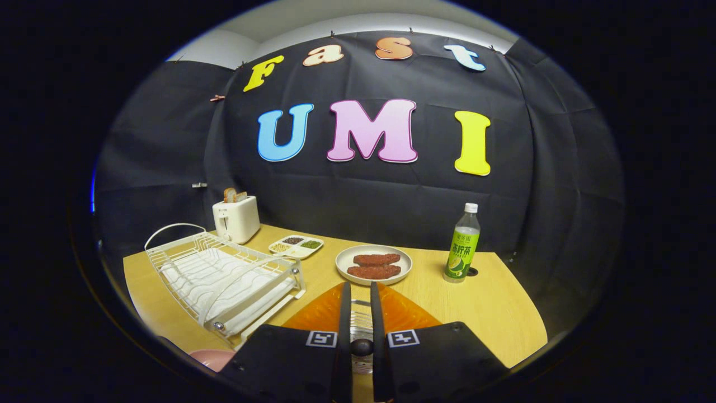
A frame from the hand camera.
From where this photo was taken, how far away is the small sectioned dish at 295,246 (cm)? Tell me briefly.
Estimated at 54.0cm.
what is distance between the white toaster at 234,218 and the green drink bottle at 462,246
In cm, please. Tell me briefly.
Close to 65.9cm.
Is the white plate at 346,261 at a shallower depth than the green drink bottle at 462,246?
No.
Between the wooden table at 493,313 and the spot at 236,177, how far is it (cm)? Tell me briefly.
Around 116.6cm, point to point.
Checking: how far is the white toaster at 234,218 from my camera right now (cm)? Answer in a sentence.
I'd estimate 50.0cm.
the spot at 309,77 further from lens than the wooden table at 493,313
Yes.
